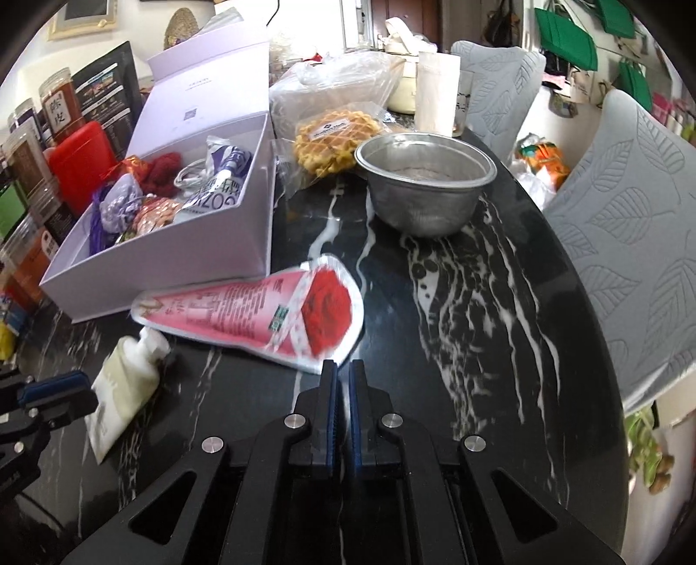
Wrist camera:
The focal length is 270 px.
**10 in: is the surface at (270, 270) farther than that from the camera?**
No.

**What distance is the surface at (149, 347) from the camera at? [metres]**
0.119 m.

